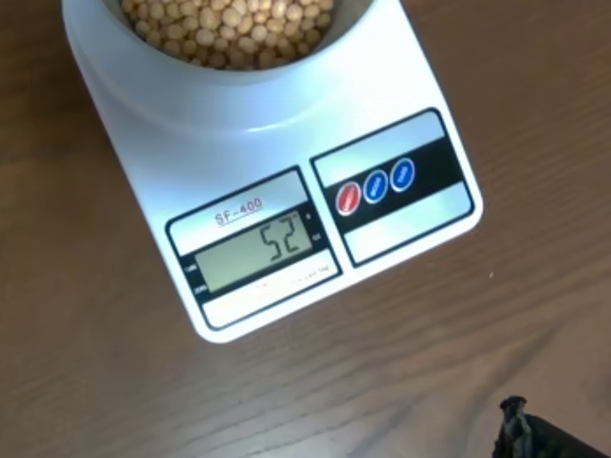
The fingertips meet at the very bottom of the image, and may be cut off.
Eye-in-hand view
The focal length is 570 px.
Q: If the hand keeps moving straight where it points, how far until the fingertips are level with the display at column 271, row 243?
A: 16.6 centimeters
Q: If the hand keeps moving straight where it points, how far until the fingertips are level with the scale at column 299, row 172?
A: 18.1 centimeters
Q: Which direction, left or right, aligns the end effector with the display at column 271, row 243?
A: Right
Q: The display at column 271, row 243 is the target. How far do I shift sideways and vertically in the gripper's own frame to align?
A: 1.3 centimeters right and 4.3 centimeters down
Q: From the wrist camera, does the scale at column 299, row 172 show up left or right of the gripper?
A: Right
